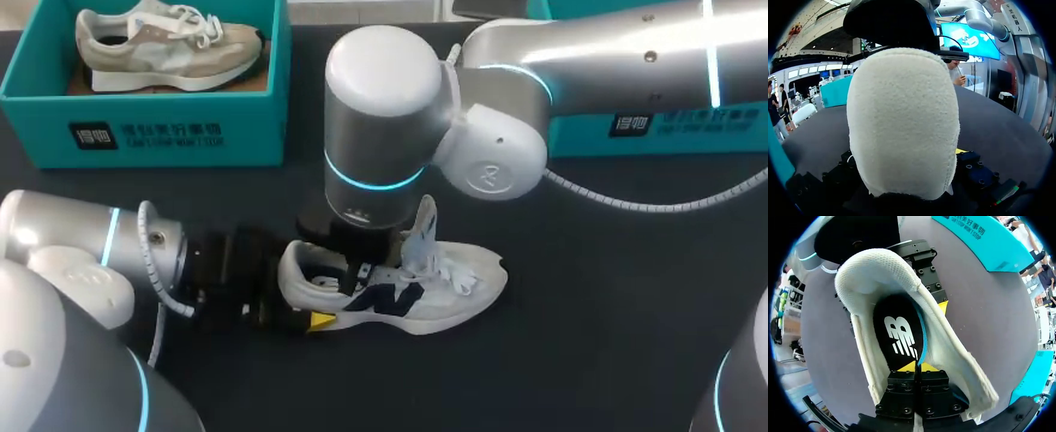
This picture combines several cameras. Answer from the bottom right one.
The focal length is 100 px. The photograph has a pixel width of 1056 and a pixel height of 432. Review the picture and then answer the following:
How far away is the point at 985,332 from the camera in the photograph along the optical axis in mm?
152

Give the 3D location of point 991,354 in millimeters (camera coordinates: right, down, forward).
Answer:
(153, 58, 148)

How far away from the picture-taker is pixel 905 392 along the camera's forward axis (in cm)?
6.4

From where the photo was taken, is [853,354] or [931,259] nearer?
[931,259]

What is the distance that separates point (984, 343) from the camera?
150 mm

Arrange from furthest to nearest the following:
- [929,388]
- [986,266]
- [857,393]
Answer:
[986,266]
[857,393]
[929,388]

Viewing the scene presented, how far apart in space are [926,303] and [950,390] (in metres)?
0.072

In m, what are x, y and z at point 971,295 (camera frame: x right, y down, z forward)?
(0.103, -0.060, 0.157)

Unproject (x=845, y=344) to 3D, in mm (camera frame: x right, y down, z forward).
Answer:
(-139, 34, 140)

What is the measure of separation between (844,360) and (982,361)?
10.71 inches

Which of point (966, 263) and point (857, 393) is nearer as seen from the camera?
point (857, 393)

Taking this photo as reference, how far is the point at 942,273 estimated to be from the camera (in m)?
0.159

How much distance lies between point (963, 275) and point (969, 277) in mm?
16

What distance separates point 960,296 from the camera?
0.156 m

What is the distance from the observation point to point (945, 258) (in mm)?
164

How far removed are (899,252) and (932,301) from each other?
6.6cm

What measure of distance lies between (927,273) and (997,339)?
0.633 ft

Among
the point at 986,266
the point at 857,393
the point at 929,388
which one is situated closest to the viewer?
the point at 929,388

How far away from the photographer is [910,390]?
66mm

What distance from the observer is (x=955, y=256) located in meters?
0.167

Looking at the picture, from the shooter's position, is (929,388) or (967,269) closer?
(929,388)

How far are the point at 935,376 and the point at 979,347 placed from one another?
4.83 inches

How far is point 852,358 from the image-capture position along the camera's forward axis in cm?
13.8
